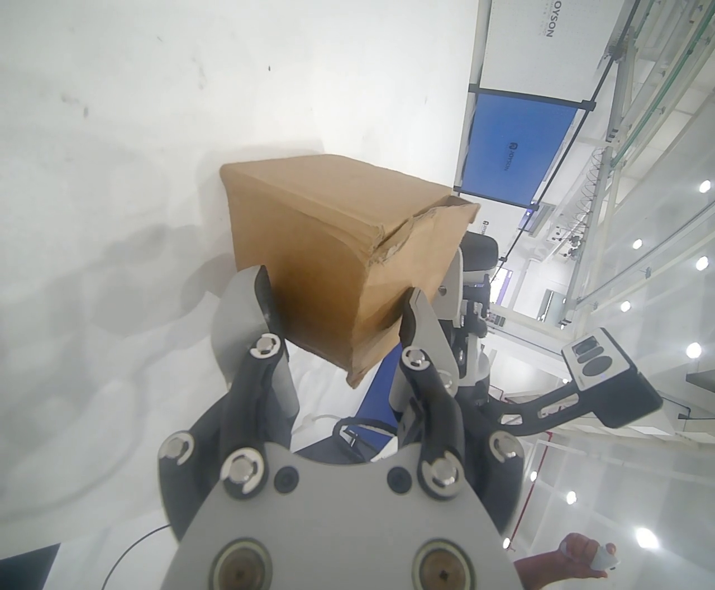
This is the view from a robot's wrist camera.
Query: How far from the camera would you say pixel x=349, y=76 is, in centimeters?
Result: Somewhere near 16.0 cm.
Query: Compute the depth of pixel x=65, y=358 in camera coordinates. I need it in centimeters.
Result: The depth is 8.6 cm.
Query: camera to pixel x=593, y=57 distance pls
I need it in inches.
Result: 73.9 in.
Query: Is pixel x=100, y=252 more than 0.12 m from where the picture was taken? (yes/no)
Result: no
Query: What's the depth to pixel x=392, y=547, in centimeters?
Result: About 5.0 cm from the camera.
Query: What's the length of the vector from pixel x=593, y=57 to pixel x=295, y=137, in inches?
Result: Approximately 126.6 in.
